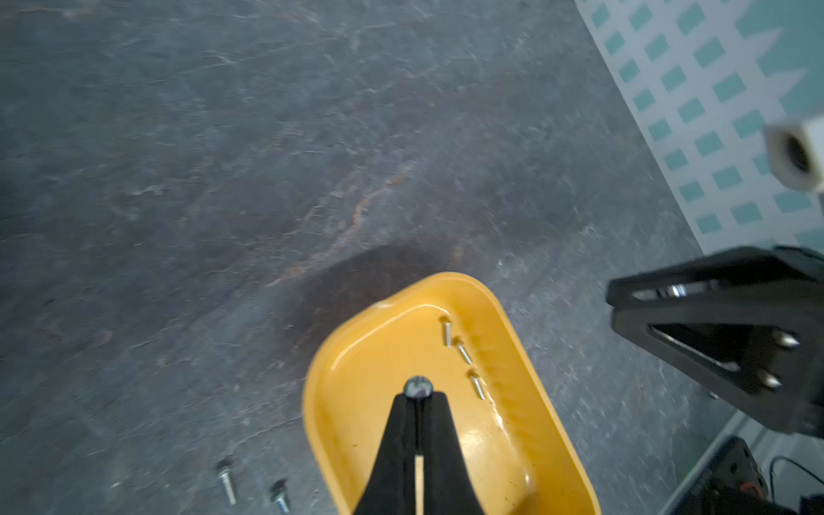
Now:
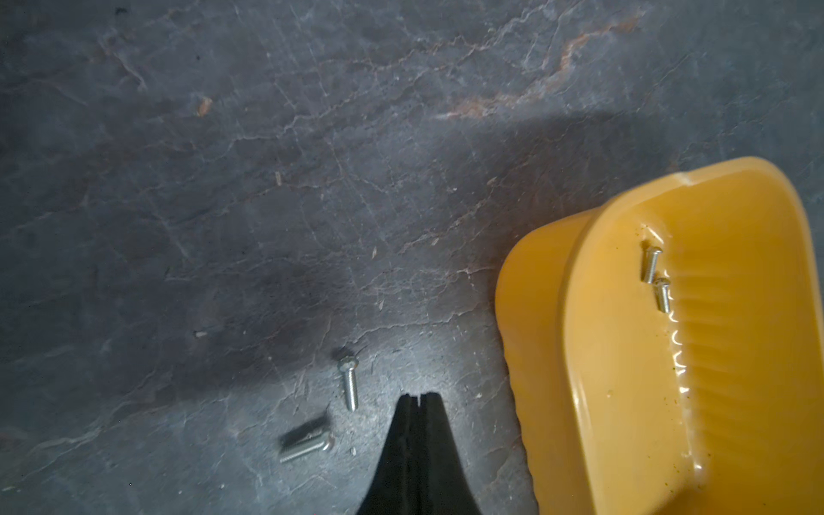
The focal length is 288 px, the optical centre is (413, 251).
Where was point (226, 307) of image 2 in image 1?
[132, 460]
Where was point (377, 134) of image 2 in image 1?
[227, 311]
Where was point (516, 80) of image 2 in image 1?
[323, 242]
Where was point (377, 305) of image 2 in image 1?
[244, 422]
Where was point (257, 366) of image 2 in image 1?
[159, 494]
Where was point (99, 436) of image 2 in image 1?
out of view
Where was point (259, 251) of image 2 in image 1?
[153, 414]
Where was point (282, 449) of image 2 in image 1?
out of view
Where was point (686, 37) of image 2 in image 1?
[446, 168]
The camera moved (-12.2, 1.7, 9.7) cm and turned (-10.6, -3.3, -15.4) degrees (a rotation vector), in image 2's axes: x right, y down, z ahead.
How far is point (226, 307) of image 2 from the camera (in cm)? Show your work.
Match in image 1: (132, 460)
Lens distortion: small, but non-square pixels can throw off triangulation
Depth: about 12.8 cm
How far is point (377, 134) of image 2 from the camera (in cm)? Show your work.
Match in image 1: (227, 311)
Lens distortion: small
With the camera's turn undone = (227, 311) rotated by (10.6, 3.3, 15.4) degrees = (249, 209)
Disparity in x = 249 - 377 = -128 px
Pixels from centre = 249 - 413 = -164 px
Depth = (focal length * move right - pixels from centre * move ahead) / disparity = (288 * (-12.2) - (-164) * 9.7) / (-128) = (-3513.6 - (-1590.8)) / (-128) = -1922.8 / (-128) = 15.0 cm
